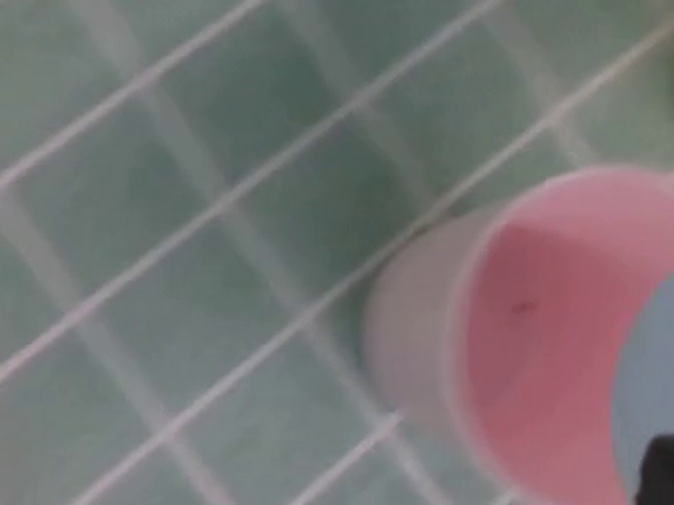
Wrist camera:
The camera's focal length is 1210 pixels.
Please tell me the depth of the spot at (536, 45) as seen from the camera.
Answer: 13.4 inches.
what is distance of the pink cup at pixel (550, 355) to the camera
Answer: 12.8 inches.
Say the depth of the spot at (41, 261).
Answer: 11.8 inches.
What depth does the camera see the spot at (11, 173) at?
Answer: 11.8 inches.
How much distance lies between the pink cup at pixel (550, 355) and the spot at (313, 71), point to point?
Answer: 3.9 inches.
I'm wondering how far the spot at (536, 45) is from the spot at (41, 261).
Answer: 5.8 inches.
